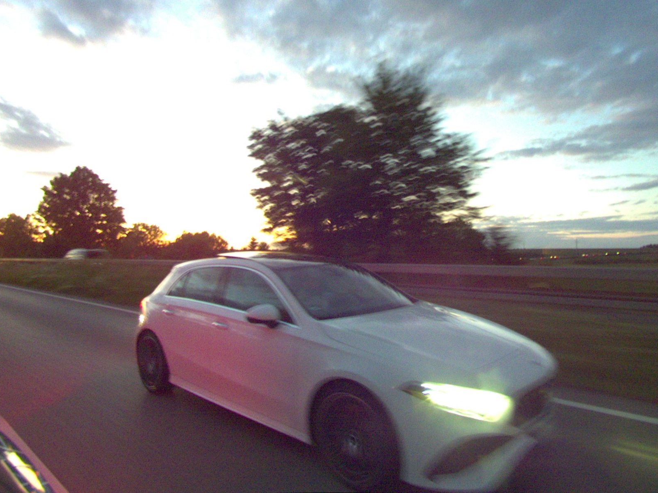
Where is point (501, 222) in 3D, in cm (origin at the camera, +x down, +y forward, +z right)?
(-117, 2015, 855)

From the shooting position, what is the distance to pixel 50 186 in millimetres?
54401

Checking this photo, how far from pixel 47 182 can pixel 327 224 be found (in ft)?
158

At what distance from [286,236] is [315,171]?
667cm

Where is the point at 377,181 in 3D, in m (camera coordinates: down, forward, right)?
(-3.03, 19.58, 2.34)

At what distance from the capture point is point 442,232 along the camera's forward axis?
73.3 feet

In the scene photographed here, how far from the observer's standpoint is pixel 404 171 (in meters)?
20.6

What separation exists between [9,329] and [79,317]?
52.7 inches

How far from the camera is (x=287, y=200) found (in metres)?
26.4

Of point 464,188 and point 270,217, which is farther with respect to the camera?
point 270,217

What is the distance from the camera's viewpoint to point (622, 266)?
652 cm

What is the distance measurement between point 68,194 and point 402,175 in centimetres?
5040

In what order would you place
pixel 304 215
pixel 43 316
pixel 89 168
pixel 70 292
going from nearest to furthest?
pixel 43 316 → pixel 70 292 → pixel 304 215 → pixel 89 168

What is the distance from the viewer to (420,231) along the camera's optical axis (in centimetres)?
2210

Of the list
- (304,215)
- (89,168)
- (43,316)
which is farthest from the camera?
(89,168)

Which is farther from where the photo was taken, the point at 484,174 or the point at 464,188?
the point at 484,174

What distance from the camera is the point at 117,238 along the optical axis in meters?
58.0

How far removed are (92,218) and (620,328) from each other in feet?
210

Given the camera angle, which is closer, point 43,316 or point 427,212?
point 43,316

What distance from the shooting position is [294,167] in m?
25.8

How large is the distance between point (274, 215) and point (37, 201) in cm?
4457

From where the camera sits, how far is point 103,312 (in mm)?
10216

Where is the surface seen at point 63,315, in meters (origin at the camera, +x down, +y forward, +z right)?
(1.58, 9.70, -6.24)
